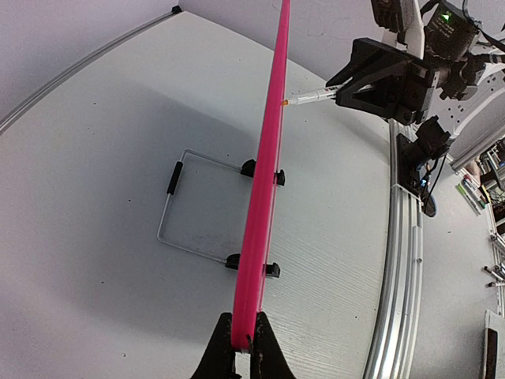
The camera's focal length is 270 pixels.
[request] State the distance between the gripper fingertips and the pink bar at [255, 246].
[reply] 4.1 centimeters
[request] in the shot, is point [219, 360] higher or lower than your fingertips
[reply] lower
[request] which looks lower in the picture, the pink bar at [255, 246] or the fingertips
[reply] the fingertips
